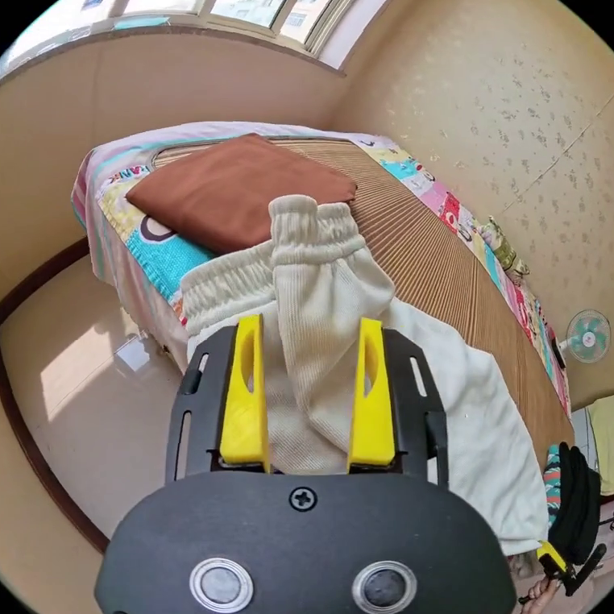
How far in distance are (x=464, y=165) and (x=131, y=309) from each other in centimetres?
174.3

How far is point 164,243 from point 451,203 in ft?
4.572

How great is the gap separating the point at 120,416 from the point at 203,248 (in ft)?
2.532

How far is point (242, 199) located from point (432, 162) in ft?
4.961

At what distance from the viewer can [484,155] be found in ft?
3.084

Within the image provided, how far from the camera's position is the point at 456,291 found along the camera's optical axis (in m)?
0.514

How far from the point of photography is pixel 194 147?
36.8cm

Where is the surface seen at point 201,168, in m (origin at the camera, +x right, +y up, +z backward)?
(-0.162, 0.215, -0.293)

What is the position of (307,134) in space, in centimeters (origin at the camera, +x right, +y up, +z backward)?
(-0.2, 56.8, -63.0)

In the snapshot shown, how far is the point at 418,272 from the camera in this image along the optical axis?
46.9 cm

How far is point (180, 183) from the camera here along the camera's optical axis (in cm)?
25.8

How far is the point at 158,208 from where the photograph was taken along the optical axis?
23.7 centimetres

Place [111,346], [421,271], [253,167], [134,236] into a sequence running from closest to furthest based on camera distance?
[134,236]
[253,167]
[421,271]
[111,346]

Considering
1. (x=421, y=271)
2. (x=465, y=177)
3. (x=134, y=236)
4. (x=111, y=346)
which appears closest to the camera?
(x=134, y=236)

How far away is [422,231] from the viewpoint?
1.997 ft

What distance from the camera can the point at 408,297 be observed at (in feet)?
1.331

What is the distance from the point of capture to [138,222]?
0.238 meters

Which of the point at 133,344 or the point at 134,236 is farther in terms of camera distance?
the point at 133,344

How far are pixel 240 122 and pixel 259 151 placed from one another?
0.800 ft

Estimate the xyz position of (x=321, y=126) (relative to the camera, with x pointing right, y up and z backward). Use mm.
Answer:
(92, 1289, -1327)

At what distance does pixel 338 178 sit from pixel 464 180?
1293 millimetres

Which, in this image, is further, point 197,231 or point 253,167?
point 253,167

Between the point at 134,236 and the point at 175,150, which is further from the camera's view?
the point at 175,150
